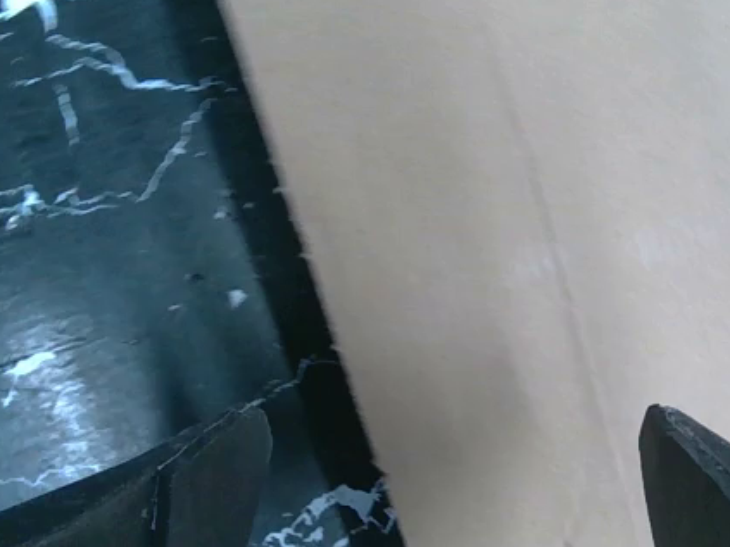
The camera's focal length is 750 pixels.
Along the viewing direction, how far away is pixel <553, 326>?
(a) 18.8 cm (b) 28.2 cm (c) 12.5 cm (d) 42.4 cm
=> (a)
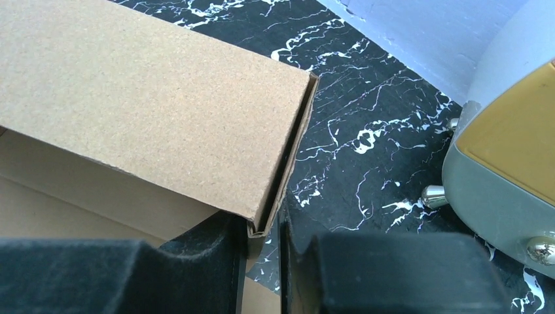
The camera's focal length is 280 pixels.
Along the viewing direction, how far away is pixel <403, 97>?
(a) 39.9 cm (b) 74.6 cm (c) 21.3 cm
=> (a)
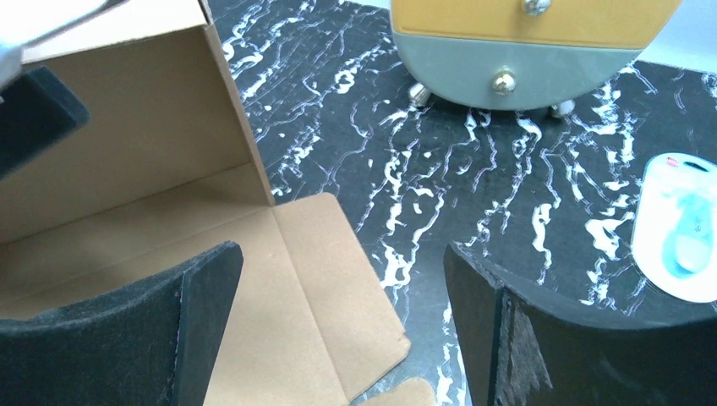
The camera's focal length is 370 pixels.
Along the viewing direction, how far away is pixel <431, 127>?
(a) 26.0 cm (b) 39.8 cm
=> (b)
